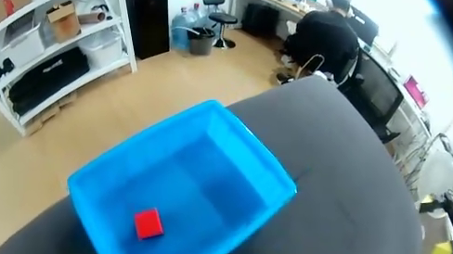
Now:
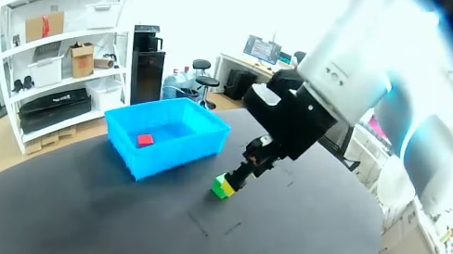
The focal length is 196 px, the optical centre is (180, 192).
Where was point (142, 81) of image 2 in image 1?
[144, 27]
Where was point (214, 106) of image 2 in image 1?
[234, 44]
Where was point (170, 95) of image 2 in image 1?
[181, 36]
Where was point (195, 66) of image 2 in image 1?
[206, 2]
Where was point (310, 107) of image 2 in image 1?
out of view
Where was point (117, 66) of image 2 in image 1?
[110, 17]
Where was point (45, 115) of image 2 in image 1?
[36, 92]
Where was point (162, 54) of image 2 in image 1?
out of view
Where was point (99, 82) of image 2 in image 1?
[93, 38]
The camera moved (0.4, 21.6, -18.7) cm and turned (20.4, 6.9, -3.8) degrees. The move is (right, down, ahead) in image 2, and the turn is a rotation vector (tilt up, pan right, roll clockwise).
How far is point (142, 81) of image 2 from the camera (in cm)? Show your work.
Match in image 1: (144, 27)
Lens distortion: too large to triangulate
Depth by eye ≈ 175.3 cm
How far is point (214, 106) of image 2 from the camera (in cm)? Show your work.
Match in image 1: (234, 44)
Lens distortion: too large to triangulate
Depth by eye ≈ 236.7 cm
